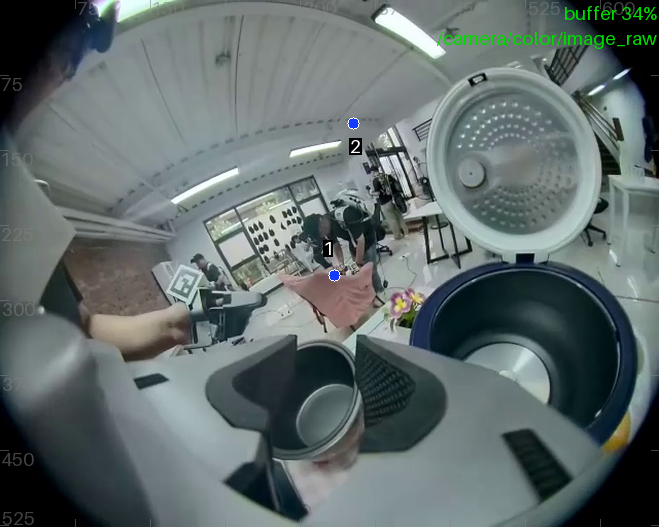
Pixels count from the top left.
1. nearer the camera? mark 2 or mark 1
mark 1
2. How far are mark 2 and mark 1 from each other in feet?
11.8 feet
